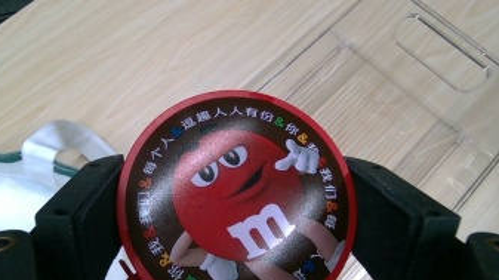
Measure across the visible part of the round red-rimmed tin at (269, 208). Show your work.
Real size ≈ 6.0 cm
Edges: (117, 208), (356, 208)
Size in the image = 356 - 117 = 239 px
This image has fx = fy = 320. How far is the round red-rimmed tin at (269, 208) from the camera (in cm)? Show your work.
Distance = focal length * real size / size in the image = 320 * 6.0 / 239 = 8.0 cm
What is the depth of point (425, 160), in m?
0.309
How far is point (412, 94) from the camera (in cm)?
32.8
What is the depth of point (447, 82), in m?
0.332
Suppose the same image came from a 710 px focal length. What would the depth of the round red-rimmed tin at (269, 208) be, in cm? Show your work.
Distance = focal length * real size / size in the image = 710 * 6.0 / 239 = 17.8 cm
